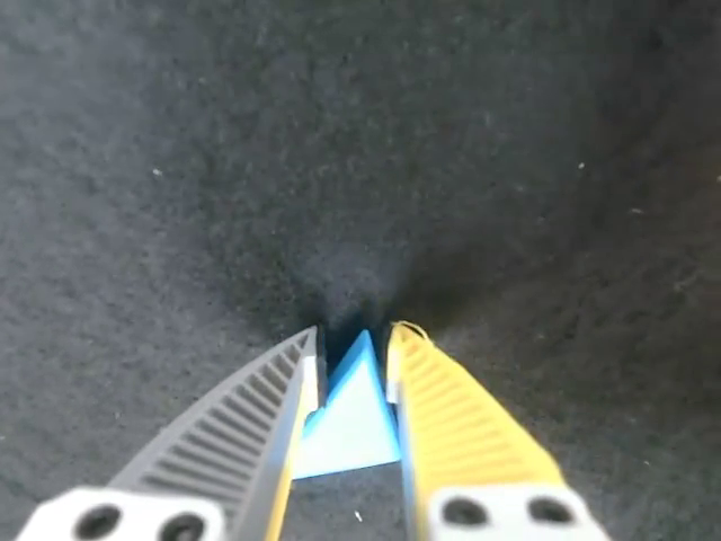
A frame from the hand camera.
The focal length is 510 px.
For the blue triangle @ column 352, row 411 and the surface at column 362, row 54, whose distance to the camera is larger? blue triangle @ column 352, row 411
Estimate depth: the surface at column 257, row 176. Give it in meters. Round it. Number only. 0.09
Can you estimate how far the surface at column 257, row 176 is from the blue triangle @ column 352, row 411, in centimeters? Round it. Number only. 5
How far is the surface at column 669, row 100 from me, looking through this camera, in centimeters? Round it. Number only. 9
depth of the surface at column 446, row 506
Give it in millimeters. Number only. 74
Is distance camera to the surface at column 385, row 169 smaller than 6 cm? no
